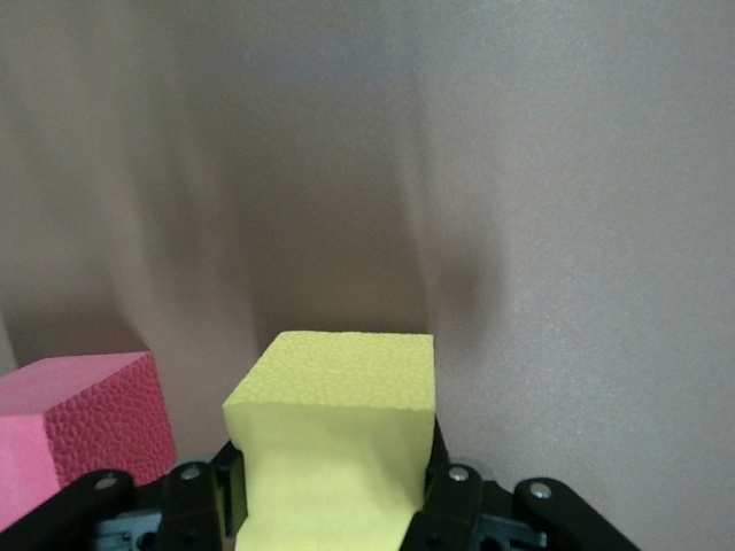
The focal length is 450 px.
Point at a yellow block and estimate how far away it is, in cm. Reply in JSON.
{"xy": [330, 416], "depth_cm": 11.6}
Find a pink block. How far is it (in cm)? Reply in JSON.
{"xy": [80, 413], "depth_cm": 16.0}
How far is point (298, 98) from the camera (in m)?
0.168
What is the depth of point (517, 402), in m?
0.177
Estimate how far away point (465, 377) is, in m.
0.179
